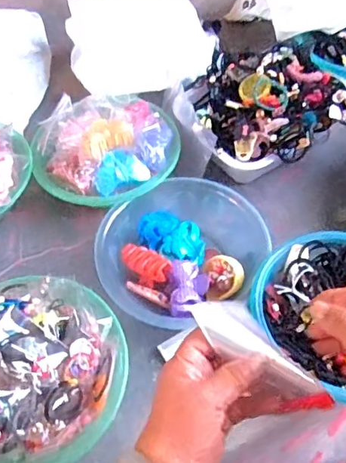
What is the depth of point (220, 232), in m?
0.69
